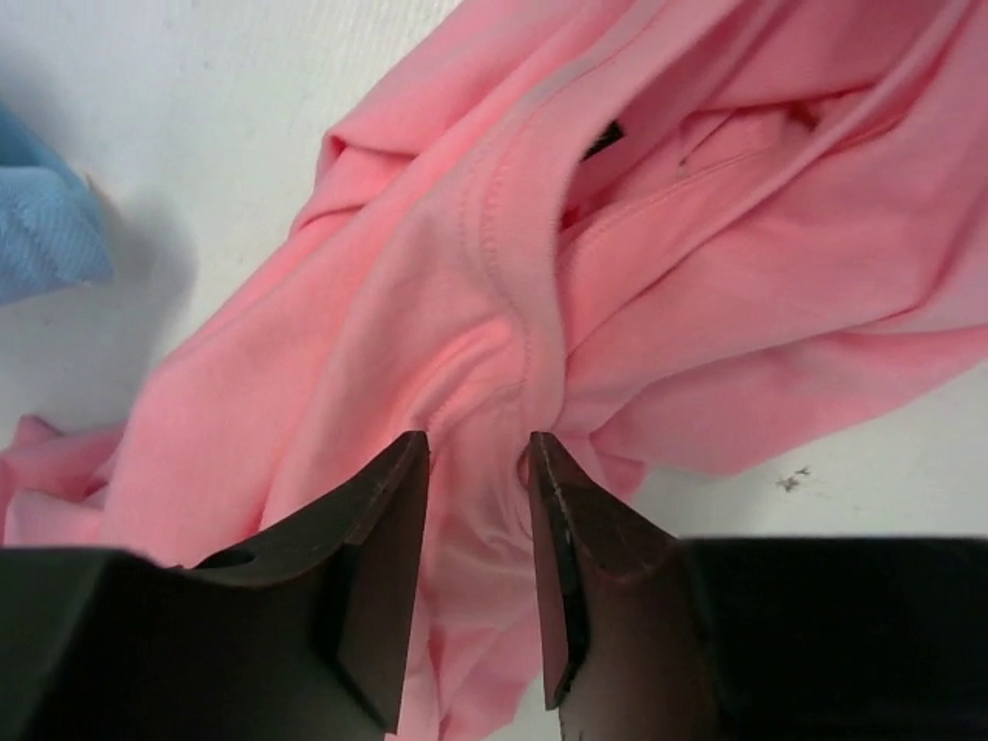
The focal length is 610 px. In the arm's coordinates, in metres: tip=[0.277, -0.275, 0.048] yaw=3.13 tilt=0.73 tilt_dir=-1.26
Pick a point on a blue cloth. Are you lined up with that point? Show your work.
Blue cloth: pixel (53, 235)
Where the gripper would land if lowered straight down: (478, 441)
Gap right in the picture ≈ -0.119 m
Gap up in the picture ≈ 0.054 m
Picture right, in the arm's axes = (cos(yaw), sin(yaw)) = (cos(3.13), sin(3.13)) = (-1.000, 0.012)
Picture up, in the arm's axes = (-sin(yaw), cos(yaw)) = (-0.012, -1.000)
Move = gap right × picture right + gap up × picture up = -0.119 × (-1.000, 0.012) + 0.054 × (-0.012, -1.000) = (0.118, -0.055) m
Target = tip + move = (0.277, -0.275) + (0.118, -0.055) = (0.395, -0.330) m
Length of the move = √(0.118² + (-0.055)²) = 0.130 m
Lined up (within 0.02 m)? 0.130 ≥ 0.02, so no
